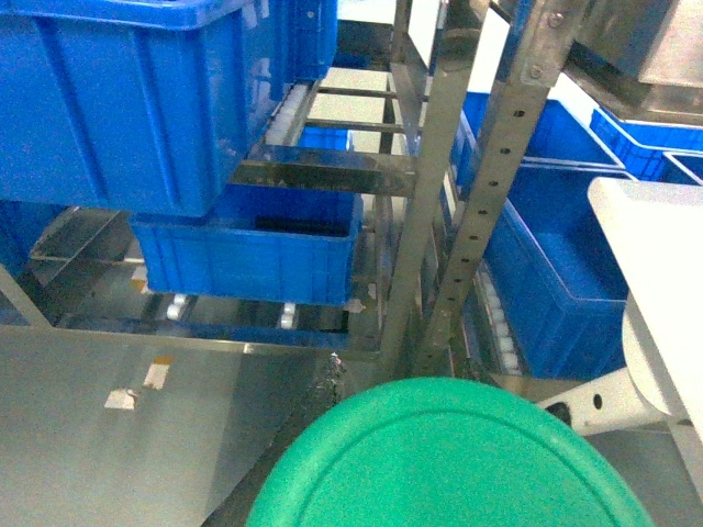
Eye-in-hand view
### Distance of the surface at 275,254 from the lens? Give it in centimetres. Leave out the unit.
84.9

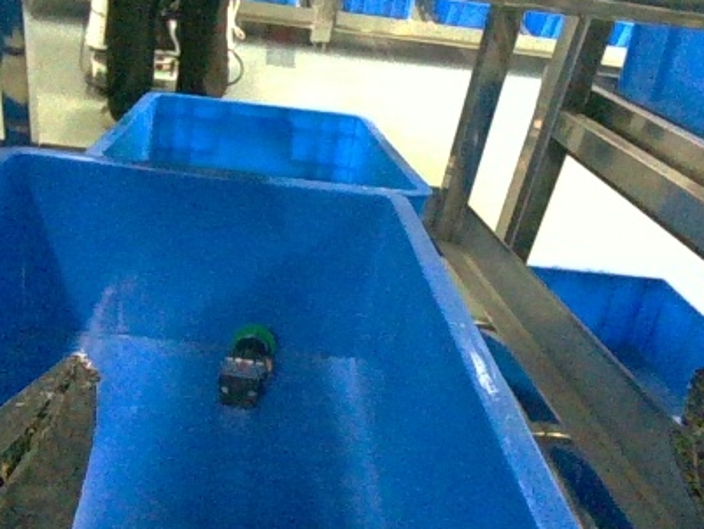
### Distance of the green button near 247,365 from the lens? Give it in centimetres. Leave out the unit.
58.7

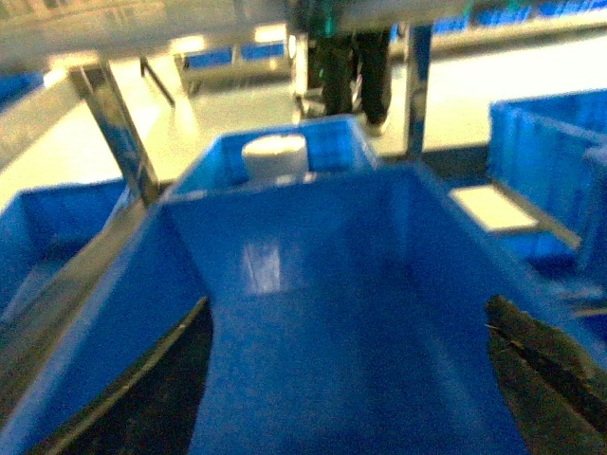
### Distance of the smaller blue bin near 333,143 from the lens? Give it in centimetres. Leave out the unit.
90.4

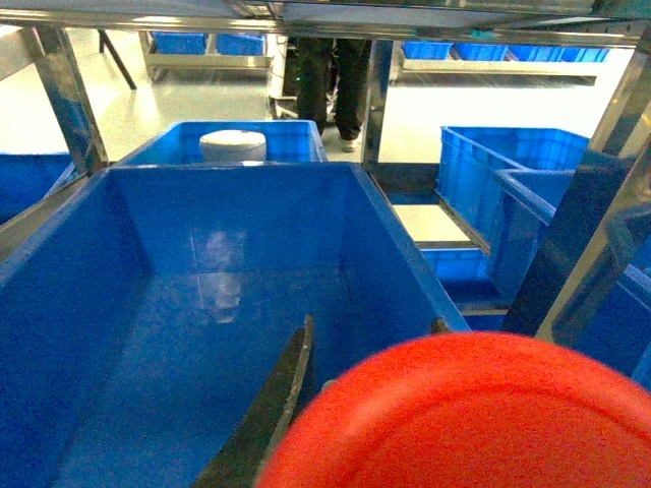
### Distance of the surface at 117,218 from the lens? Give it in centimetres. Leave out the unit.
54.2

